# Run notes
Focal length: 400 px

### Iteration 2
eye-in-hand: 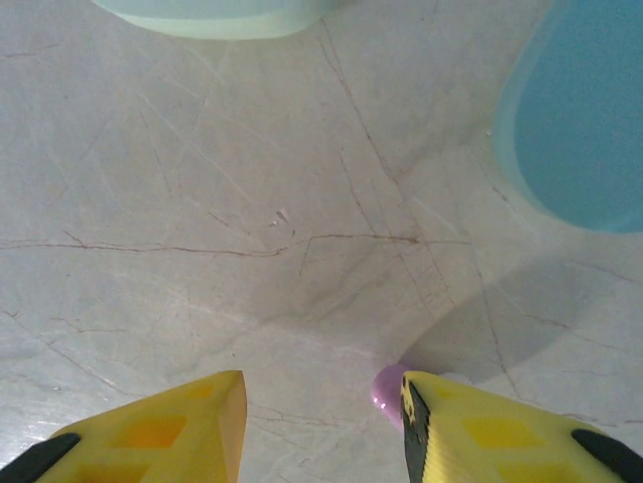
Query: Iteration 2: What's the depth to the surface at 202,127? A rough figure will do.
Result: 10 centimeters

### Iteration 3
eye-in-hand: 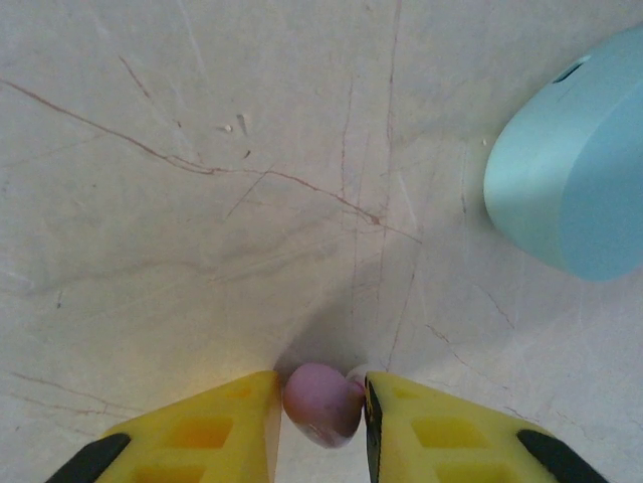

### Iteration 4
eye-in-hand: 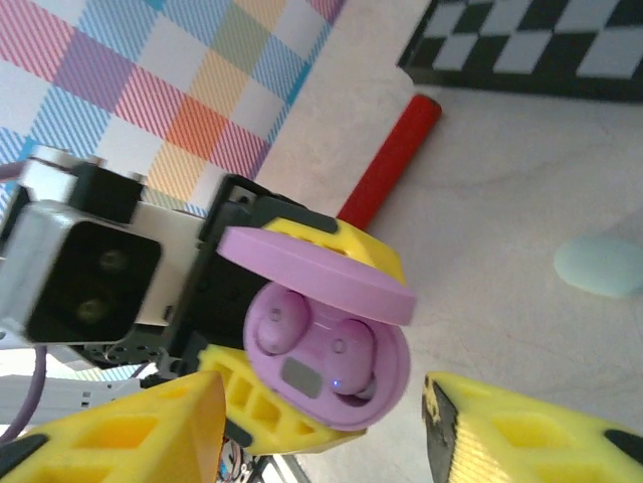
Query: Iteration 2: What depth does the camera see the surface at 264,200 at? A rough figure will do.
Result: 11 centimeters
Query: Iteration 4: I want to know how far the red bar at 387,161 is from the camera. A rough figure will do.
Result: 46 centimeters
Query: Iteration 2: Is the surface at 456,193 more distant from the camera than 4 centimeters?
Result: yep
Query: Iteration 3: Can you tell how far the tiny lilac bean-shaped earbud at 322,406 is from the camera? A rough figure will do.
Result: 8 centimeters
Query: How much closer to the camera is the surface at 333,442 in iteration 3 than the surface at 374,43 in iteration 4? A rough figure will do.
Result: 52 centimeters
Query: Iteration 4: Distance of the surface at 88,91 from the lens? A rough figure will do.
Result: 60 centimeters
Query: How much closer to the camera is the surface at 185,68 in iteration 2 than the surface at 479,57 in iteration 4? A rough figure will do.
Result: 30 centimeters
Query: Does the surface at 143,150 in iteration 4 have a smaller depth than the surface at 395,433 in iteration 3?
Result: nope
